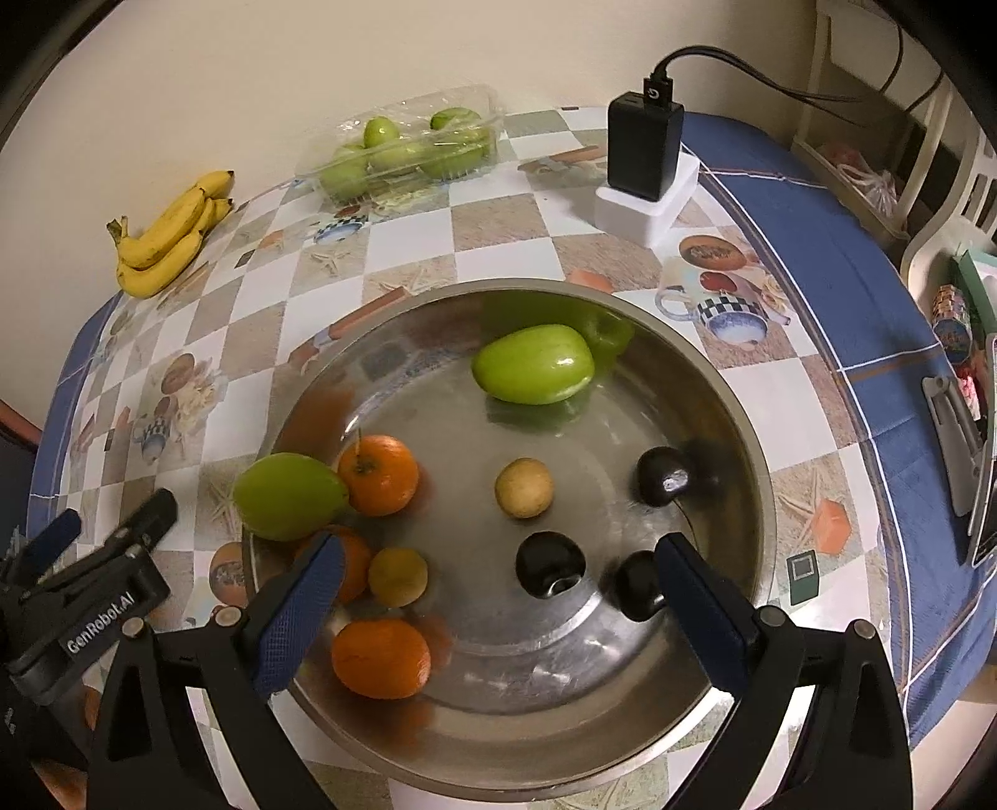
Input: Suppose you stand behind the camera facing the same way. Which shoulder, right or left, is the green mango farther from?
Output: Right.
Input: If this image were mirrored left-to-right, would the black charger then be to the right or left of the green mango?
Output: Left.
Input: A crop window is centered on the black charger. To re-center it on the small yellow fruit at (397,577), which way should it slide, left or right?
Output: Left.
